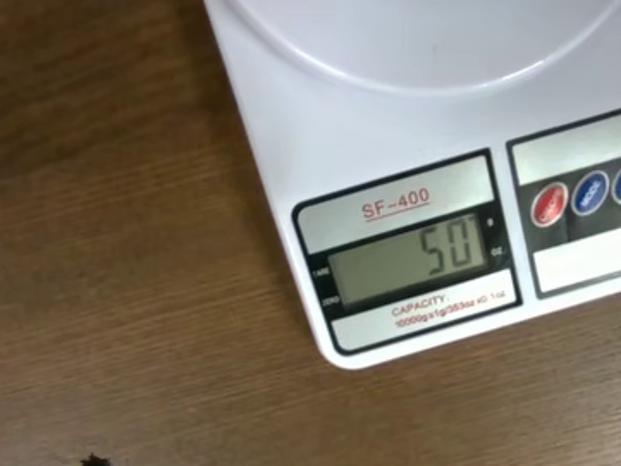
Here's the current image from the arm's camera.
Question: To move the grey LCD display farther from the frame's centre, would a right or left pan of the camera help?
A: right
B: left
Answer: B

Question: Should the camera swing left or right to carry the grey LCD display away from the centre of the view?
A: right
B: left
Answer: B

